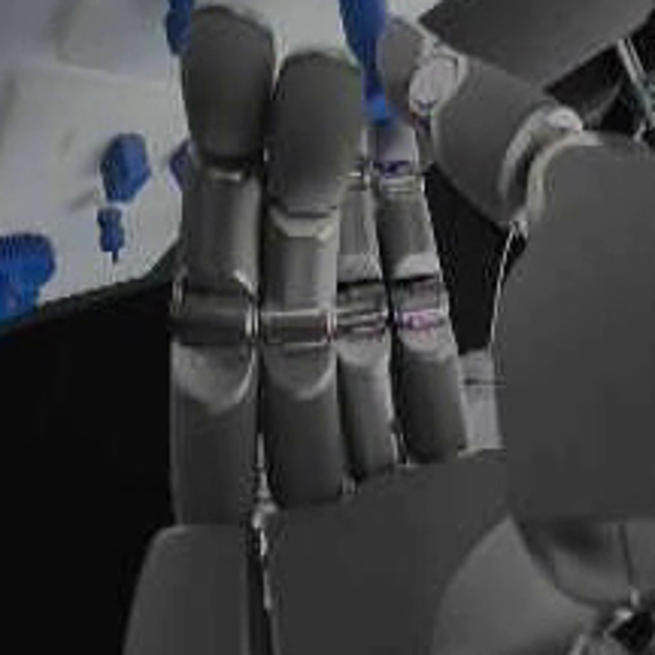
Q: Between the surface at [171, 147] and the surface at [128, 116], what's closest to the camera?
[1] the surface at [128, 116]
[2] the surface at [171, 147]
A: 1
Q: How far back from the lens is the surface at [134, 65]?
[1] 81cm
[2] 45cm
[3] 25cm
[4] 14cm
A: 4
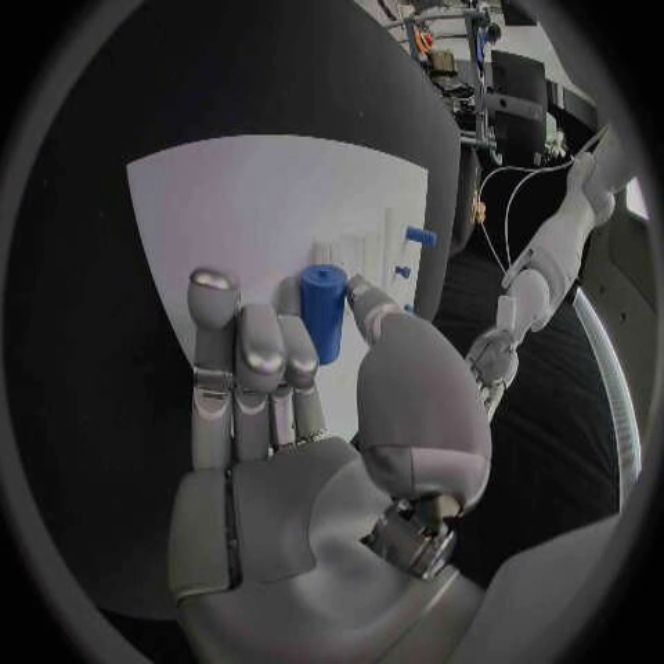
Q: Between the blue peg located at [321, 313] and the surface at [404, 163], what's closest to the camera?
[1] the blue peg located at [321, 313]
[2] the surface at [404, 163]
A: 1
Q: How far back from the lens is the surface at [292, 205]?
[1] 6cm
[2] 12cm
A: 2
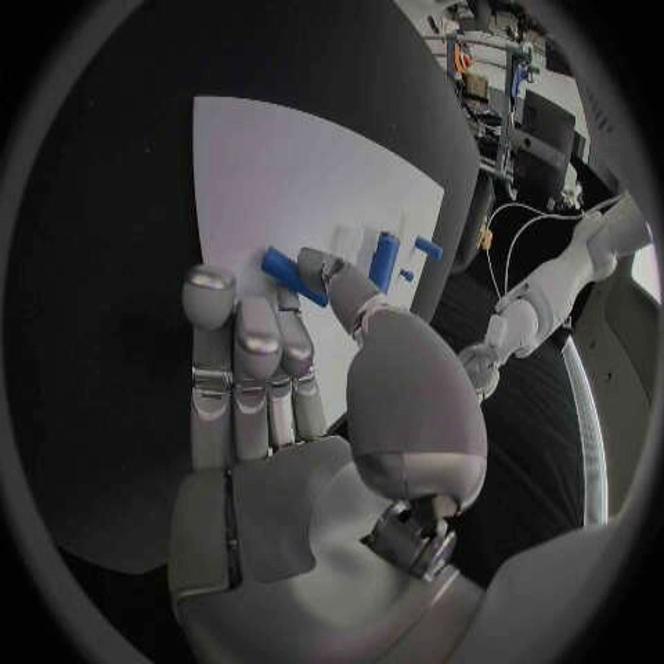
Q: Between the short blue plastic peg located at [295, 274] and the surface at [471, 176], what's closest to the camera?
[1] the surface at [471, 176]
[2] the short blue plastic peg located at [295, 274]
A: 2
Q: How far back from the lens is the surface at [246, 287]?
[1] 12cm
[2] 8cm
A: 1
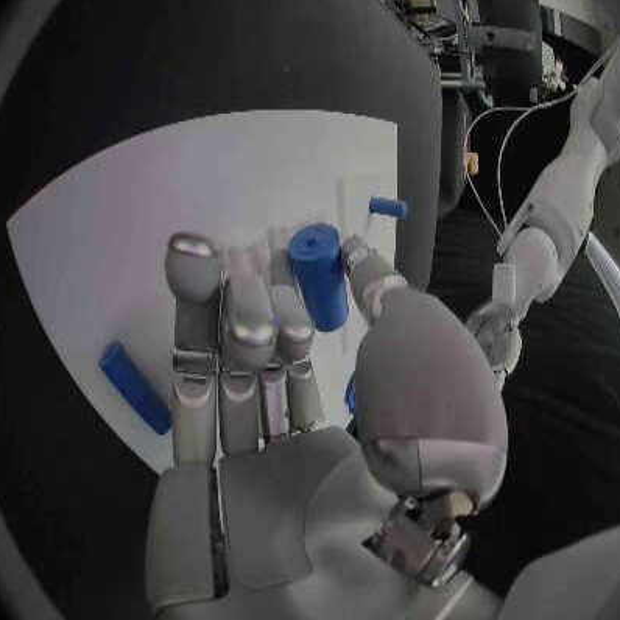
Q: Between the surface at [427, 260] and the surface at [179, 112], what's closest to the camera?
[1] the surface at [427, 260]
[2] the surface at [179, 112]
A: 2
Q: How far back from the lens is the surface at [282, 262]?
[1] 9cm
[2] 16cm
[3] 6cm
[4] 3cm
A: 2
